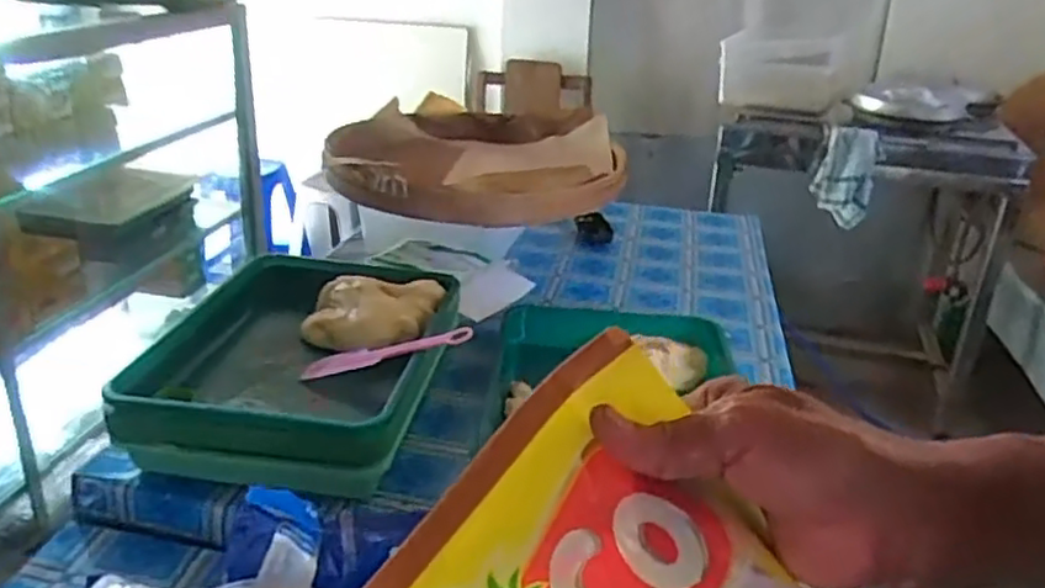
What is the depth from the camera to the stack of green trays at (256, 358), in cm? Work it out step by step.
Edges: (103, 387), (429, 387)
Actual size across the view ≈ 36.4 cm
Apparent size = 429 - 103 = 326 px
Focal length ≈ 790 px
Distance = focal length * actual size / apparent size = 790 * 36.4 / 326 = 88.2 cm
